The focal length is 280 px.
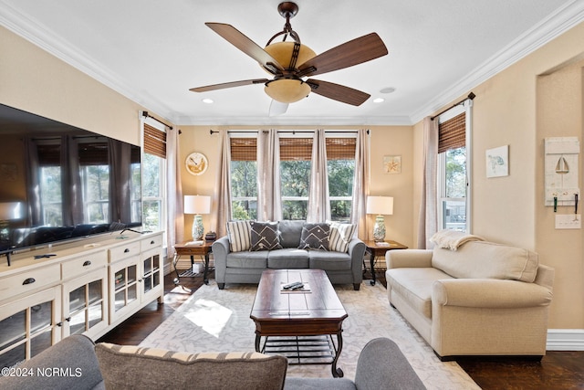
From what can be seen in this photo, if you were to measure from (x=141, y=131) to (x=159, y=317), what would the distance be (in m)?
2.41

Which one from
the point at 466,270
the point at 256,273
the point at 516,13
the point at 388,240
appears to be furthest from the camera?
the point at 388,240

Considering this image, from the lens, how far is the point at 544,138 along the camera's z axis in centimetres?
236

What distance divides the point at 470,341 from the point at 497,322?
0.83 feet

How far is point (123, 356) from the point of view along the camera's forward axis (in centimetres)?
67

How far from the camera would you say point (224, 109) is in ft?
14.3

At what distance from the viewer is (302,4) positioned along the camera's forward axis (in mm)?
1950

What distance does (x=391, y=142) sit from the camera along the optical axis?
4.87 metres

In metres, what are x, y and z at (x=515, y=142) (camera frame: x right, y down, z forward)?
(2.09, -0.50, 2.58)

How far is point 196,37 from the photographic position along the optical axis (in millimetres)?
2385

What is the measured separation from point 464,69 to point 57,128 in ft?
12.8

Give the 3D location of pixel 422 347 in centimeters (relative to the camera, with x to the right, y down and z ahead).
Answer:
(113, 131, 237)

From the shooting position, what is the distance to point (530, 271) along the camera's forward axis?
219cm

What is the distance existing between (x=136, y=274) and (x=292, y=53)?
260cm

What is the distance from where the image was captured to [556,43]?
2207 mm

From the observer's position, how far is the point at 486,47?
101 inches

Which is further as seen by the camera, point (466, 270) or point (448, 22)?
point (466, 270)

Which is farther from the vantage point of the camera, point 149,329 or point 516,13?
point 149,329

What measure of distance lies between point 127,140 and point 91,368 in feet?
10.1

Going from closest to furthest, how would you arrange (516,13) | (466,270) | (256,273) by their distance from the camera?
(516,13)
(466,270)
(256,273)

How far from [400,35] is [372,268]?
3.01 meters

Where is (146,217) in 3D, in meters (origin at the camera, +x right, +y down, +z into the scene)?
(-2.20, 0.34, 4.16)

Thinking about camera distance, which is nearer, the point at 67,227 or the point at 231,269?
the point at 67,227
